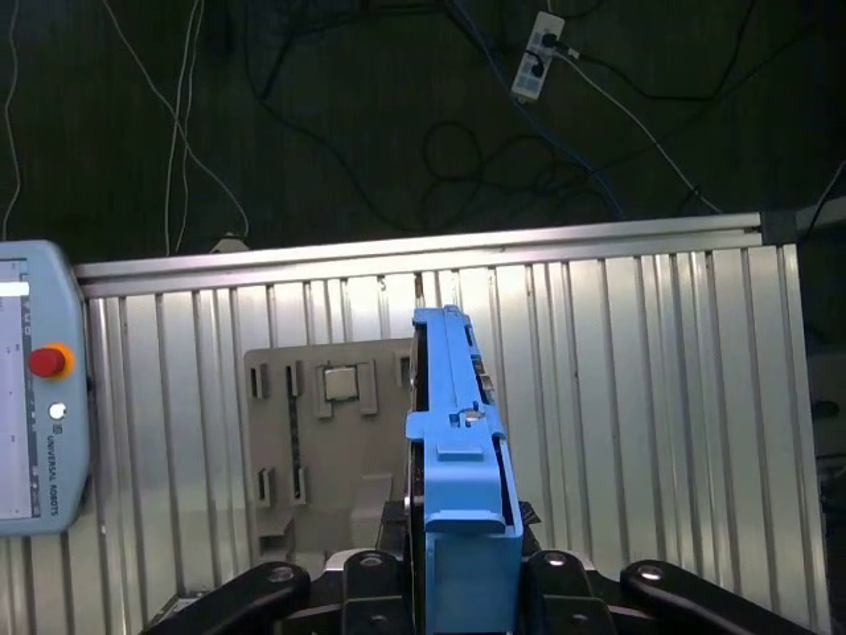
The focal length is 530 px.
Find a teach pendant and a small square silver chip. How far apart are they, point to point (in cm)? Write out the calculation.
Teach pendant: at (33, 397), depth ≈ 52.4 cm
Small square silver chip: at (341, 381), depth ≈ 54.6 cm
Difference in the image plane ≈ 30.9 cm
Depth difference = 54.6 - 52.4 = 2.2 cm
Distance = √(difference in the image plane² + depth difference²) = √(30.9² + 2.2²) = 31.0 cm
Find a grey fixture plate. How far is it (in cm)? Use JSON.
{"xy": [298, 450], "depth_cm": 54.8}
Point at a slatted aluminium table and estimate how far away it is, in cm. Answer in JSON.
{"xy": [635, 397], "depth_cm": 56.8}
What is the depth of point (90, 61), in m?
1.405
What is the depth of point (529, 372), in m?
0.567
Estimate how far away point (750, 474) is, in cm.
56.8
